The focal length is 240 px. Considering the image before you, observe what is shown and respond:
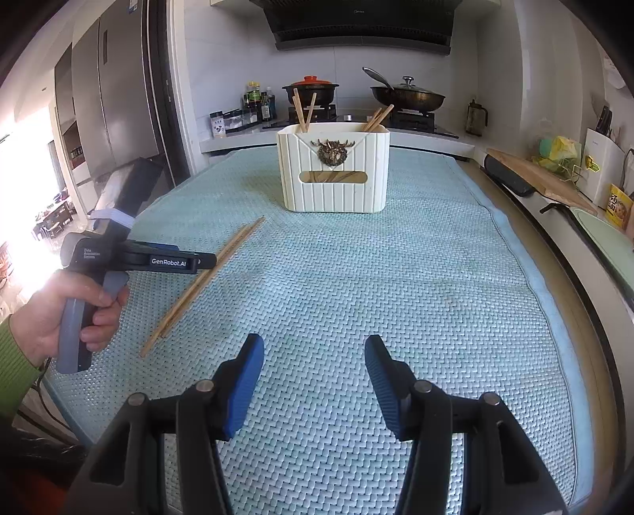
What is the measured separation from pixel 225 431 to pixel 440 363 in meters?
0.18

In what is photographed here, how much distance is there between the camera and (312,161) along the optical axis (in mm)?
313

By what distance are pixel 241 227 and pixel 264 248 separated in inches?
3.15

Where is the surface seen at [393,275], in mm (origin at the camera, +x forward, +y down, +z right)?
(257, 1, 88)

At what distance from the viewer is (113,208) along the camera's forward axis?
140 mm

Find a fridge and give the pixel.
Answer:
(115,99)

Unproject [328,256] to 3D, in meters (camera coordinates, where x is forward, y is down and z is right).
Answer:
(0.285, -0.021, 0.018)

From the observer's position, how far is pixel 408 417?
63 mm

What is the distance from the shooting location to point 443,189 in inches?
17.07

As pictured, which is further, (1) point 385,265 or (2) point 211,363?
(1) point 385,265

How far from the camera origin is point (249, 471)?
0.385ft

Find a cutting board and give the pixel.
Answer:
[543, 178]

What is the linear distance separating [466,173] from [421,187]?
0.823 ft

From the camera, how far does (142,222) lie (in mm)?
423

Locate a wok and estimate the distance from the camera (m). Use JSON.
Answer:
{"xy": [408, 97], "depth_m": 0.692}

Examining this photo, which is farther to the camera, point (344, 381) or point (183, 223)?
point (183, 223)

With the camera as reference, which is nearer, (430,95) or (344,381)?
(344,381)

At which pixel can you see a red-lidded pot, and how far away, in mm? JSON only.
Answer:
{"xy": [311, 89], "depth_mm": 799}

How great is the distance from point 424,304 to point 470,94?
136.1cm

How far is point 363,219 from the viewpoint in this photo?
349 mm

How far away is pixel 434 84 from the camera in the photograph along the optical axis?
86.0 cm
